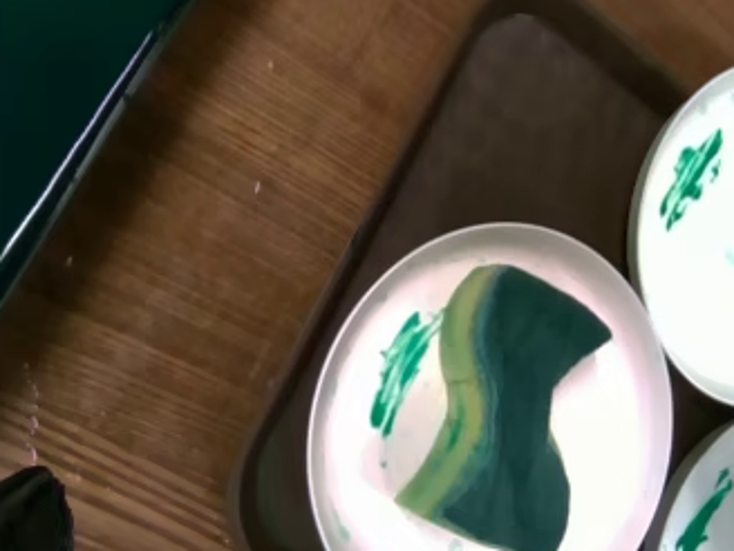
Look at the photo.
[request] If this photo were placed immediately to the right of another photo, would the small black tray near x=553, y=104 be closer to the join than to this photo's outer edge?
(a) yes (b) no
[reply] (b) no
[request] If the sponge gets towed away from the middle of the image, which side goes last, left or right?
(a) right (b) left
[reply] (b) left
